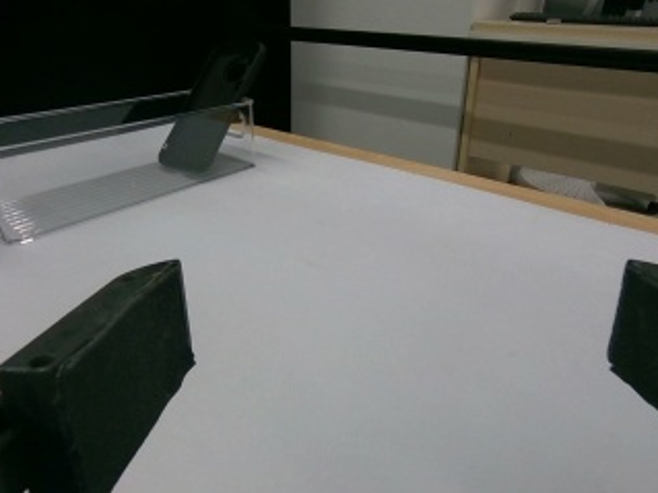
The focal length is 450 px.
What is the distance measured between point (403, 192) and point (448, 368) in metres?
0.247

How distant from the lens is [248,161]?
1.684 feet

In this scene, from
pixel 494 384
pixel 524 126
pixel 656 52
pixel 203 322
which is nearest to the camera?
pixel 494 384

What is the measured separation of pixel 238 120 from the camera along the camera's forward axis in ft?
1.578

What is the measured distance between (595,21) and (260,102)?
1.147m

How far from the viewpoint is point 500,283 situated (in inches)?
11.92

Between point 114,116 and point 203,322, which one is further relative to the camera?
point 114,116

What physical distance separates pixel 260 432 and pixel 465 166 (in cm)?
149.9

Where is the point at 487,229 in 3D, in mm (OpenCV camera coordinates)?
(136, -14, 374)

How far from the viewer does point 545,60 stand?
0.997 meters

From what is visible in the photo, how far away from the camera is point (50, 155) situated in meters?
0.357

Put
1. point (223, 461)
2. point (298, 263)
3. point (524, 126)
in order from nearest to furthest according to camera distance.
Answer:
point (223, 461) → point (298, 263) → point (524, 126)

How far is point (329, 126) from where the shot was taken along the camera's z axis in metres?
1.843

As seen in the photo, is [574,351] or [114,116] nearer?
[574,351]

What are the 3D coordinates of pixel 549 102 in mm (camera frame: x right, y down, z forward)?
(673, -440, 1319)

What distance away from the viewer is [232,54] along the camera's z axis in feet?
1.719

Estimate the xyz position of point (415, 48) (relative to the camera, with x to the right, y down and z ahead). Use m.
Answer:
(0.232, -0.527, 1.177)

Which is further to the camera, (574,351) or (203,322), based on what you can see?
(203,322)

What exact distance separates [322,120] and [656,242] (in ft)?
5.289

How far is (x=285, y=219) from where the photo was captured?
0.396 meters

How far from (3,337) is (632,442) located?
32.6 centimetres

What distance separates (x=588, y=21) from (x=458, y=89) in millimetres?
445

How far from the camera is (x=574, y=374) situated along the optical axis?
226 millimetres
